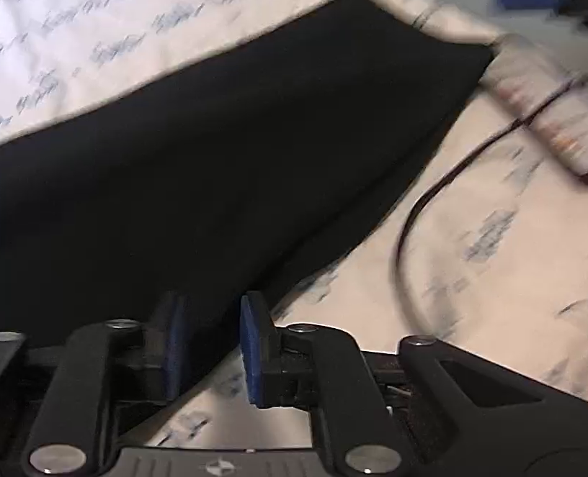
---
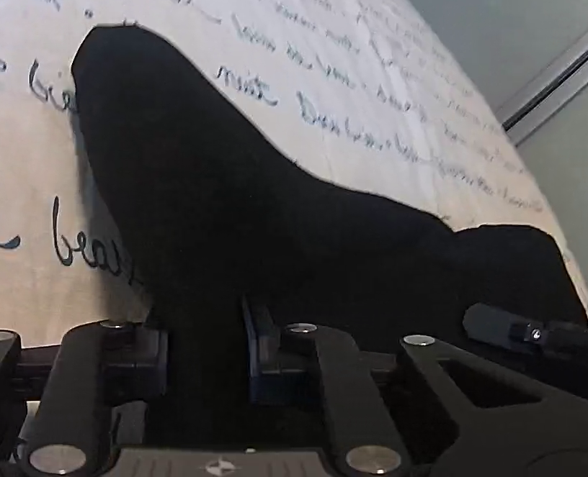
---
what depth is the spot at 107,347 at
About 4.0 inches
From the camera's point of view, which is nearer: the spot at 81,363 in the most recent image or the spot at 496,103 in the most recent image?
The spot at 81,363 in the most recent image
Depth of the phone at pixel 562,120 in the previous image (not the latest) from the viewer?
About 13.0 inches
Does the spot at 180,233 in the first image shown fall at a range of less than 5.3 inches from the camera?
No
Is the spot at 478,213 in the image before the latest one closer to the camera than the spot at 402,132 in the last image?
Yes
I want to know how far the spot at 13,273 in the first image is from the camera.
About 7.8 inches
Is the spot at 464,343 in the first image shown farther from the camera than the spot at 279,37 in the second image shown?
No
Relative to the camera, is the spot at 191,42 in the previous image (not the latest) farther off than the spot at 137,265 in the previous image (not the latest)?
Yes
